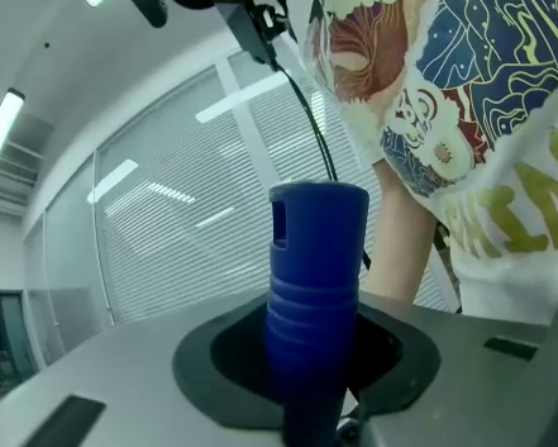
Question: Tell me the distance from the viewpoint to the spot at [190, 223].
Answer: 0.919 m.

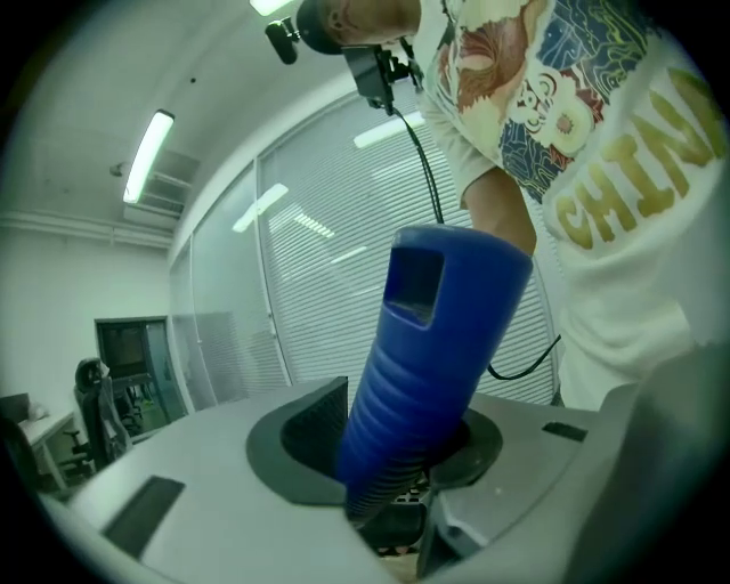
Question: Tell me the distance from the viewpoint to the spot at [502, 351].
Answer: 0.536 m.

